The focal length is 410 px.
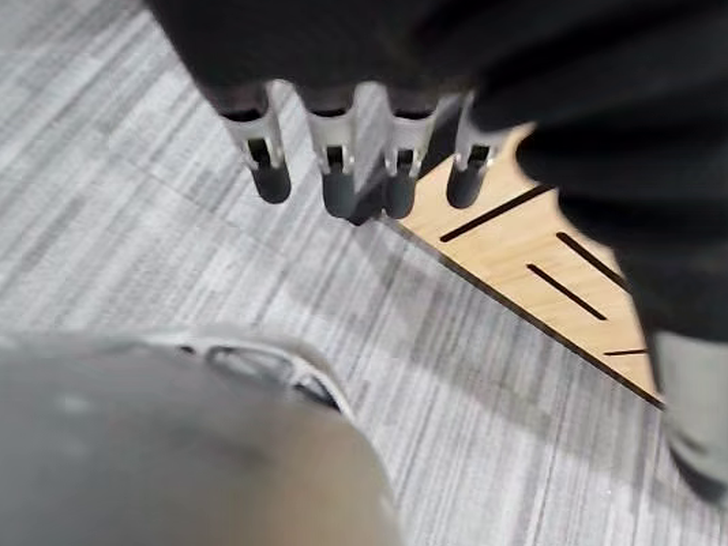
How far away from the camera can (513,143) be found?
426 mm

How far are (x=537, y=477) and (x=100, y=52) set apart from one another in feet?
3.074

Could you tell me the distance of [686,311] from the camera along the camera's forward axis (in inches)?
2.94

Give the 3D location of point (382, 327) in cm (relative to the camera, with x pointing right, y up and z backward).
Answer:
(3.0, -8.6, -63.9)

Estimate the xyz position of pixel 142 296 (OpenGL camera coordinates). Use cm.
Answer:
(-26.4, -2.9, -50.3)

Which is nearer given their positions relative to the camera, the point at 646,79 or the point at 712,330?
the point at 646,79

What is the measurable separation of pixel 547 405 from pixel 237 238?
63.0 centimetres

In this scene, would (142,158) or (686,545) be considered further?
(686,545)

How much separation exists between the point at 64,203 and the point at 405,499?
585 mm

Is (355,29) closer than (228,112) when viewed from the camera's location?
Yes

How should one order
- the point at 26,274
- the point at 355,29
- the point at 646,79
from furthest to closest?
the point at 26,274
the point at 355,29
the point at 646,79

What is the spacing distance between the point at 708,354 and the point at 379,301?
0.573m

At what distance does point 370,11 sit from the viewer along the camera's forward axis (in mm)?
68

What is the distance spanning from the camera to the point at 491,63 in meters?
0.063

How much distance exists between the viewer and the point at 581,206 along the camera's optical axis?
76 millimetres

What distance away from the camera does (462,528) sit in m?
0.614

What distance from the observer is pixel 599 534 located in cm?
73.7

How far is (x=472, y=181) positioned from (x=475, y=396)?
617 millimetres

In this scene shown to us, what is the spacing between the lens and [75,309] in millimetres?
472

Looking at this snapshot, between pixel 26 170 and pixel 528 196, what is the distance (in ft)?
1.889

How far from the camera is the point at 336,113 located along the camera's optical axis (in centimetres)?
13.7

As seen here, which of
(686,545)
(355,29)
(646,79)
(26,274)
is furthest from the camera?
(686,545)

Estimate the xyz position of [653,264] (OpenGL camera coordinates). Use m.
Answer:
(0.048, 0.001, -0.067)
